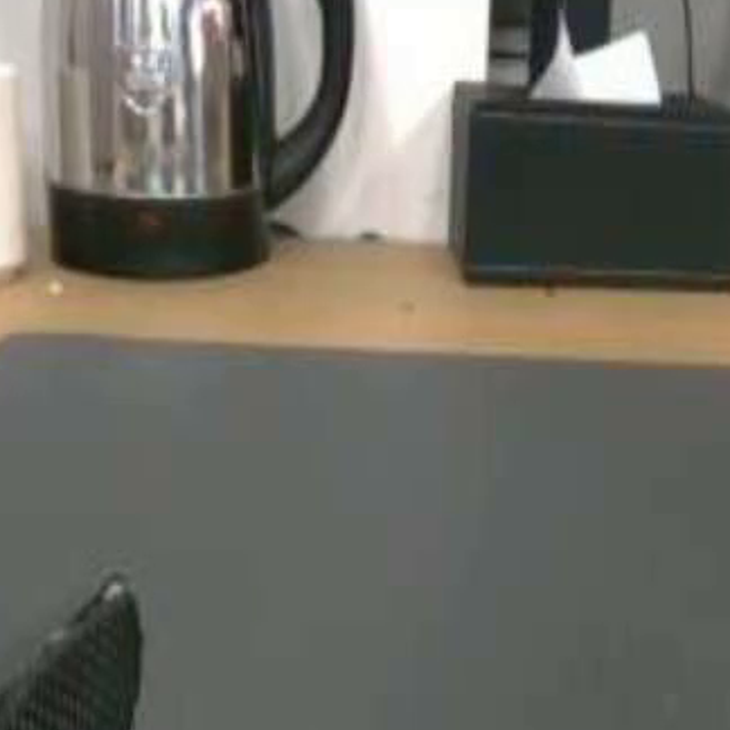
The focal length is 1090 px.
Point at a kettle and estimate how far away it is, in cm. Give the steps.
Pixel: (170, 158)
Endpoints: (46, 27), (352, 27)
Size in pixels = 352 − 46 = 306 px
Real size ≈ 19.9 cm
Distance = focal length × real size / size in pixels = 1090 × 19.9 / 306 = 70.9 cm
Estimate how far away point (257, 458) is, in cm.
46.8
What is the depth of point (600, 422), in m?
0.535
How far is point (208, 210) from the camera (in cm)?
71.8
